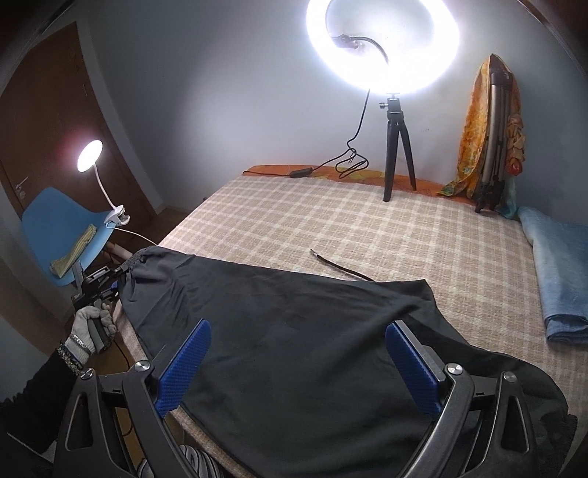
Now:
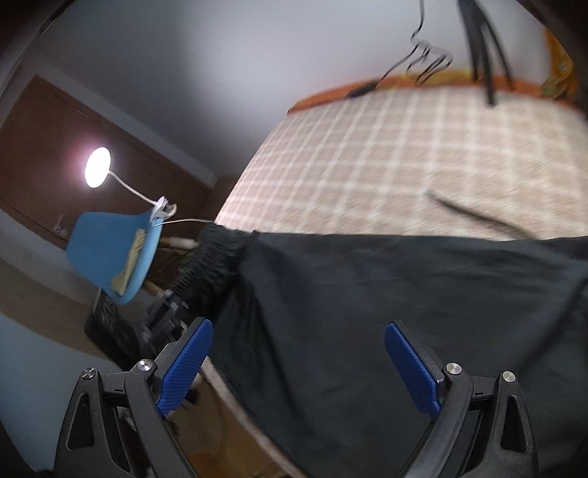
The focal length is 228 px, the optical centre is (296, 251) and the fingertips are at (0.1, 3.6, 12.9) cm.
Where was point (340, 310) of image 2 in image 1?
[238, 309]
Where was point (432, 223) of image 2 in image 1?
[308, 268]
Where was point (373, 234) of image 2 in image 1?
[270, 269]
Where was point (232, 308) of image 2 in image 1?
[164, 302]
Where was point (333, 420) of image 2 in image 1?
[222, 379]
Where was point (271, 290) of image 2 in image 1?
[196, 293]
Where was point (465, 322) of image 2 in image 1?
[314, 322]
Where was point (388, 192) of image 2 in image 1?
[287, 247]
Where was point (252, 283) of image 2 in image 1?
[184, 287]
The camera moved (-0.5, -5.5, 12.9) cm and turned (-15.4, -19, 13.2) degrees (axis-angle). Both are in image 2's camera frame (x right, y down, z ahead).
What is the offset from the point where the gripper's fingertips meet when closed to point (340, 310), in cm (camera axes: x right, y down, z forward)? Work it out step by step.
Same point in image 1: (238, 309)
Lens distortion: small
With the camera's turn undone = (238, 309) rotated by (15.4, 19, -13.2) degrees = (322, 248)
Shift in y = 248 − 310 = -62 px
Pixels from centre = 248 − 251 = -3 px
Depth = (focal length × move down − pixels from centre × move ahead) ÷ shift = (228 × (-5.5) − (-3) × 12.9) ÷ (-62) = (-1254 − (-38.7)) ÷ (-62) = -1215.3 ÷ (-62) = 19.6 cm
Right of the camera ≈ 3.8 cm
Down from the camera ≈ 5.2 cm
From the fingertips = (right, down, depth) − fingertips = (3.8, 5.2, 19.6) − (0.1, 3.6, 12.9) = (3.7, 1.6, 6.7) cm
Between the fingers? no
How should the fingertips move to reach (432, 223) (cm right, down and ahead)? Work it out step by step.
Same point in image 1: (308, 268)
Lens distortion: too large to triangulate
Depth by eye ≈ 18.8 cm
Right of the camera ≈ 12.9 cm
Down from the camera ≈ -2.7 cm
From the fingertips = (right, down, depth) − fingertips = (12.9, -2.7, 18.8) − (0.1, 3.6, 12.9) = (12.8, -6.3, 5.9) cm
Between the fingers? no
